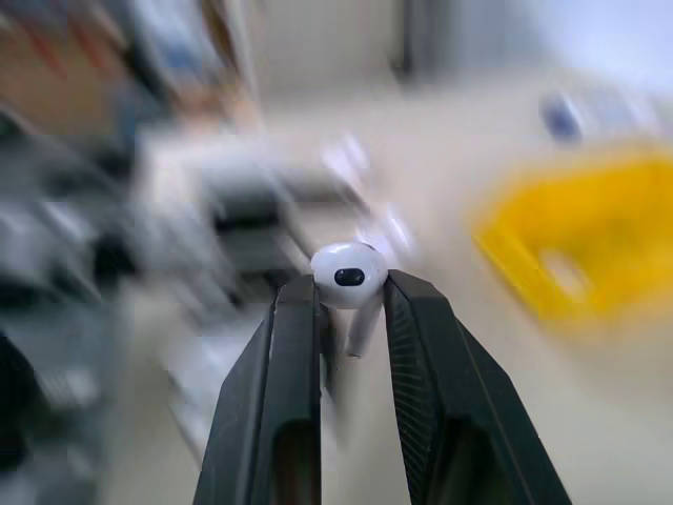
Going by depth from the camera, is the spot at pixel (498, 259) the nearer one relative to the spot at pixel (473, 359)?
No.
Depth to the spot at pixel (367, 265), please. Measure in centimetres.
9.6
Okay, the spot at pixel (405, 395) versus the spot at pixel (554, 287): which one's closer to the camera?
spot at pixel (405, 395)
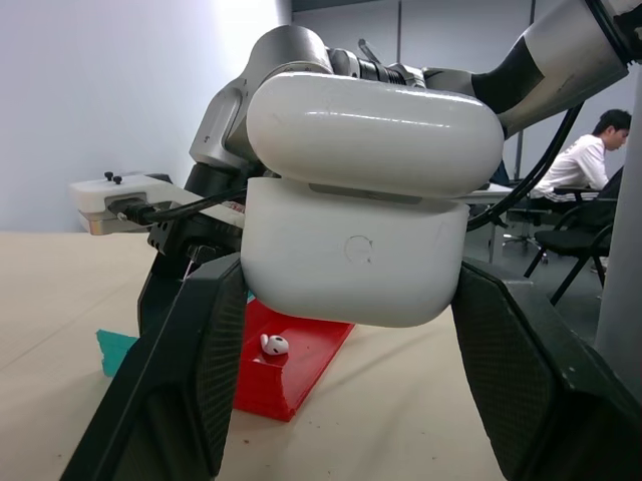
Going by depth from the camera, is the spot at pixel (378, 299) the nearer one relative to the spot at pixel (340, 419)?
Yes.
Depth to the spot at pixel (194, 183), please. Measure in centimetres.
25.7
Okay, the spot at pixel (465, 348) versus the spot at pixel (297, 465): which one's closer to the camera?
spot at pixel (465, 348)
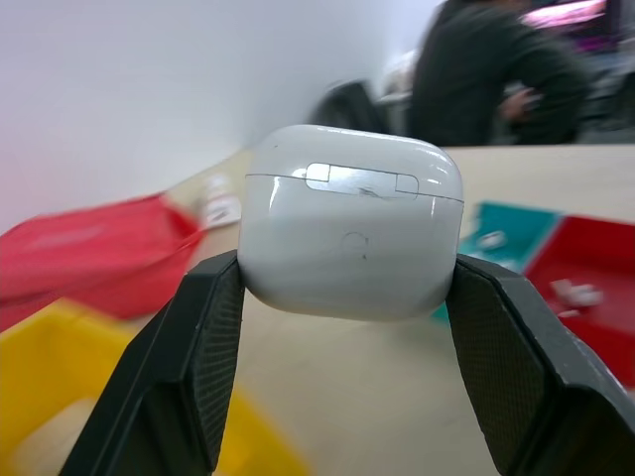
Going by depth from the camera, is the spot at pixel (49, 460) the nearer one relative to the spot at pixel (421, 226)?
No.
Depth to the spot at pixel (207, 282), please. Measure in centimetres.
7.9
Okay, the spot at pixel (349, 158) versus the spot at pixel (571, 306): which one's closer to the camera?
spot at pixel (349, 158)
